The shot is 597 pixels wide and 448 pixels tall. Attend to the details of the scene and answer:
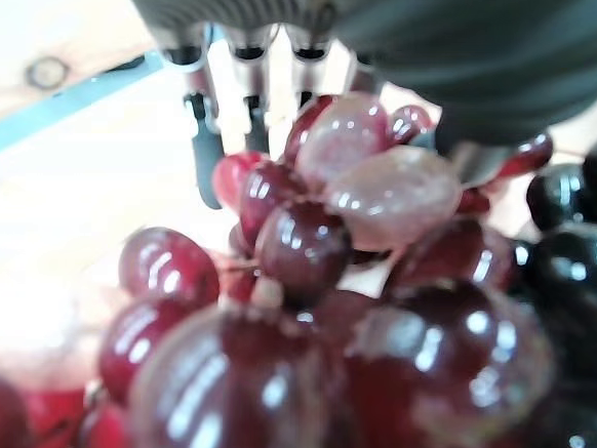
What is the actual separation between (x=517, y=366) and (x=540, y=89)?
57 millimetres

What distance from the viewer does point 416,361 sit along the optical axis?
2.54 inches

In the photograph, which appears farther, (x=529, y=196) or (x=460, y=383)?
(x=529, y=196)

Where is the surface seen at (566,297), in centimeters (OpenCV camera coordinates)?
(5.4, 1.5, 6.5)

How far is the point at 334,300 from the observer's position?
0.085 meters

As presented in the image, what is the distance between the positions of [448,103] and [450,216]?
39 mm

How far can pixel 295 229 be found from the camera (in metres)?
0.070

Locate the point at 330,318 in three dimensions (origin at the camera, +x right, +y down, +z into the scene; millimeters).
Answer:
(8, 24, 82)

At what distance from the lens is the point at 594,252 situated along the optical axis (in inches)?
2.64

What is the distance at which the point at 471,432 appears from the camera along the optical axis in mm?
62

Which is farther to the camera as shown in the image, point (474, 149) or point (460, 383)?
point (474, 149)

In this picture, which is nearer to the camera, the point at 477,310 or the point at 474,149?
the point at 477,310

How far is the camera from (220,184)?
0.129 meters

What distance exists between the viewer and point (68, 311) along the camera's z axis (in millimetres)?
97

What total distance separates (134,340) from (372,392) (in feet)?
0.162

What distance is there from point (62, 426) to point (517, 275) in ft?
0.373

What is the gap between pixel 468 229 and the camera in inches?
3.37

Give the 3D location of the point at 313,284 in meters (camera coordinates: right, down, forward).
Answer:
(0.003, 0.014, 0.074)

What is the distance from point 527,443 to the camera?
69 mm

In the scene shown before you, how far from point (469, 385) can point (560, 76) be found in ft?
0.207

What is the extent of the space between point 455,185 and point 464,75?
1.82 inches
